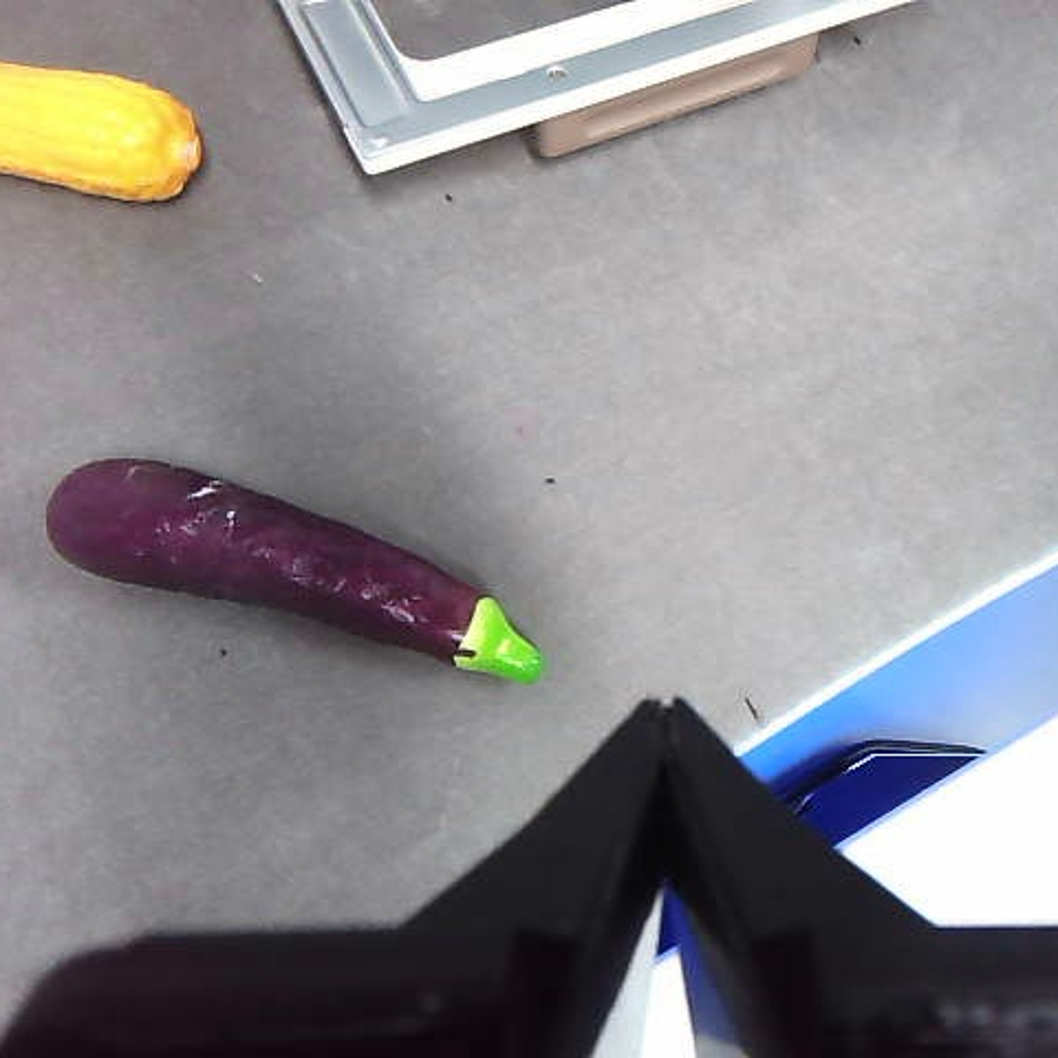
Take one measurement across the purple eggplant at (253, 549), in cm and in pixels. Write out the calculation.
Real size ~ 15.3 cm
Endpoints: (49, 498), (506, 614)
Size in the image = sqrt((506 - 49)**2 + (614 - 498)**2) = 471 px
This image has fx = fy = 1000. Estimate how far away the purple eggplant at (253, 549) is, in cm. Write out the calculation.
Depth = focal length * real size / size in the image = 1000 * 15.3 / 471 = 32.5 cm
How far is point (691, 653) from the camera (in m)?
0.372
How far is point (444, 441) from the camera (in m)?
0.388
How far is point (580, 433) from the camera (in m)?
0.397
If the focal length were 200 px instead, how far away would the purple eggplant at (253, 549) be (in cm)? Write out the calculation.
Depth = focal length * real size / size in the image = 200 * 15.3 / 471 = 6.5 cm
